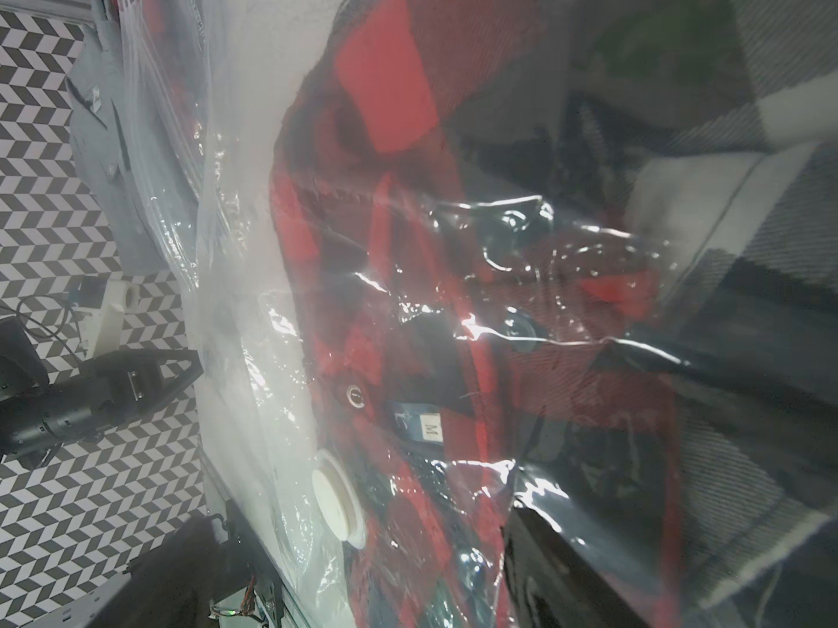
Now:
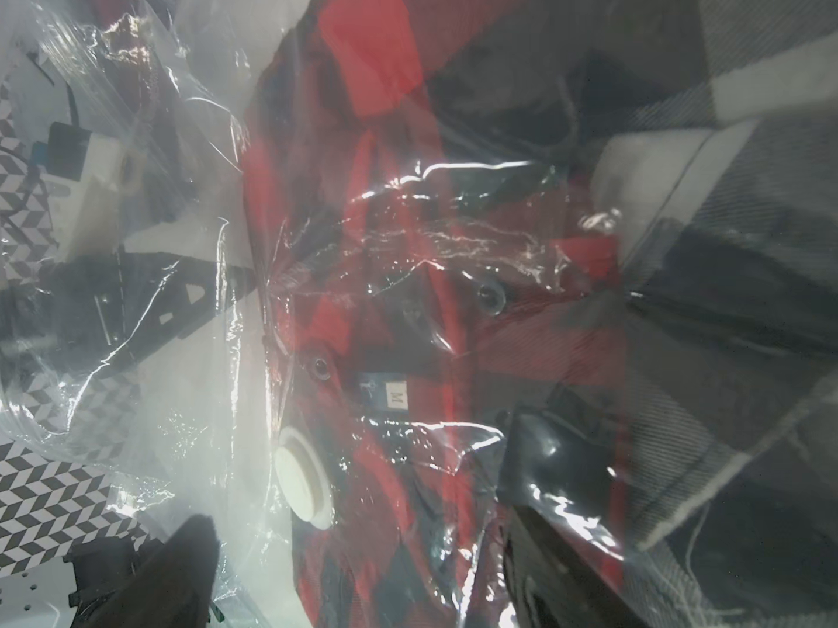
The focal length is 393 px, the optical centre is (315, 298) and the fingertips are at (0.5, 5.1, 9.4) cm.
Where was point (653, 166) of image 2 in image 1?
[695, 193]
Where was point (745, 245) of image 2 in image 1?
[809, 280]
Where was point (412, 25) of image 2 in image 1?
[429, 63]
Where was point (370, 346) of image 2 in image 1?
[402, 377]
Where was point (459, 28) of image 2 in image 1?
[477, 61]
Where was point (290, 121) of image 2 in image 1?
[313, 162]
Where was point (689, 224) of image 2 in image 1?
[740, 256]
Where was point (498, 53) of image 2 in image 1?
[520, 83]
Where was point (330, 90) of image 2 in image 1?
[349, 129]
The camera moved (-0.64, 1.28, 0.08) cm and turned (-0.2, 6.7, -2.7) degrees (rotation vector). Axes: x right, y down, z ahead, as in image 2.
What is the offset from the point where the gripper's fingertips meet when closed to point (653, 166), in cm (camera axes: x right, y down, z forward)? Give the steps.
Same point in image 1: (695, 193)
Lens distortion: small
With the camera's turn undone = (695, 193) rotated by (0.2, -6.7, 2.7) degrees = (619, 217)
Disparity in y = 217 − 166 = 51 px
Pixels from centre = 217 − 298 = -81 px
Depth = (focal length × move down − pixels from centre × move ahead) ÷ disparity = (393 × 1.28 − (-81) × 0.08) ÷ 51 = (503.04 − (-6.48)) ÷ 51 = 509.52 ÷ 51 = 10.0 cm
Right of the camera ≈ 8.6 cm
Down from the camera ≈ -3.2 cm
From the fingertips = (right, down, depth) − fingertips = (8.6, -3.2, 10.0) − (0.5, 5.1, 9.4) = (8.1, -8.3, 0.6) cm
Is that point where the fingertips would close? no
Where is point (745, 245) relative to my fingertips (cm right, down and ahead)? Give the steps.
Same point in image 1: (809, 280)
Lens distortion: small
With the camera's turn undone = (809, 280) rotated by (0.2, -6.7, 2.7) degrees = (706, 300)
Disparity in y = 300 − 245 = 55 px
Pixels from centre = 300 − 298 = 2 px
Depth = (focal length × move down − pixels from centre × move ahead) ÷ disparity = (393 × 1.28 − 2 × 0.08) ÷ 55 = (503.04 − 0.16) ÷ 55 = 502.88 ÷ 55 = 9.1 cm
Right of the camera = (x − centre x) × depth ÷ focal length = (745 − 315) × 9.1 ÷ 393 = 10.0 cm
Down from the camera = (y − centre y) × depth ÷ focal length = (245 − 298) × 9.1 ÷ 393 = -1.2 cm
From the fingertips = (right, down, depth) − fingertips = (10.0, -1.2, 9.1) − (0.5, 5.1, 9.4) = (9.5, -6.3, -0.3) cm
Is that point where the fingertips would close? no
